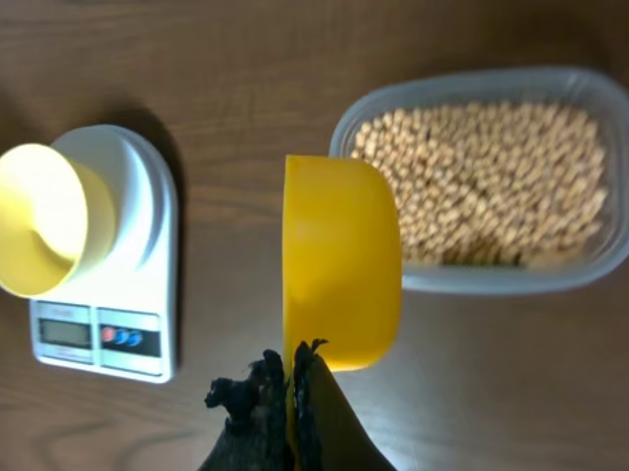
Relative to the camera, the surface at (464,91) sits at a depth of 0.261 m.
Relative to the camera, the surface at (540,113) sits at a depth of 0.265 m.
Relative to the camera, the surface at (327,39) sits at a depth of 0.350 m.
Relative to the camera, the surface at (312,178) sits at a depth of 0.116 m.
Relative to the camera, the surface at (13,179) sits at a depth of 0.348 m.
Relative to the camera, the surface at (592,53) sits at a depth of 0.304 m.
